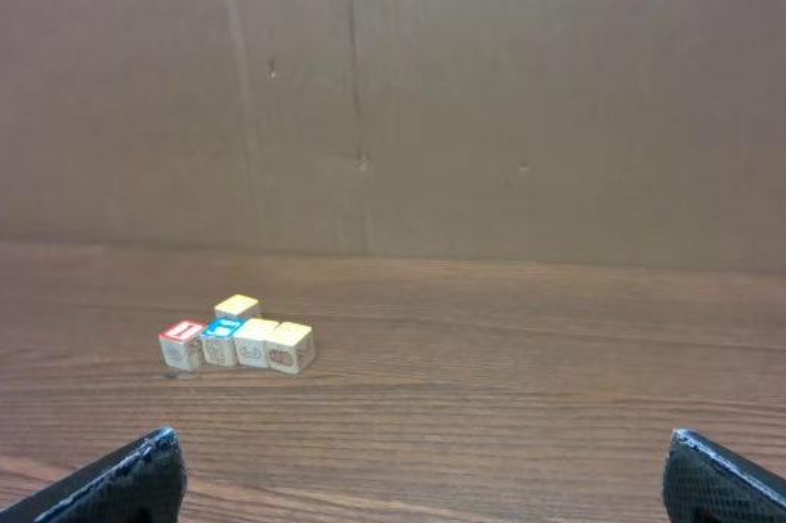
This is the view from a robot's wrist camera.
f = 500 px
Q: If we only count the gripper's forward direction, how far is the pale cube at 218,335 from the fingertips?
(A) 246 cm (B) 60 cm (C) 29 cm (D) 121 cm
A: C
Q: How far in front of the end effector tip, along its axis, is the white ice-cream block at 290,344?
(A) 90 cm (B) 61 cm (C) 41 cm (D) 28 cm
A: D
Q: can u tell if the pale cube at 218,335 is left or right of gripper
(A) left (B) right
A: A
Q: How far laterally do the gripper fingers have to travel to be aligned with the white ice-cream block at 290,344?
(A) right 11 cm (B) left 11 cm
A: B
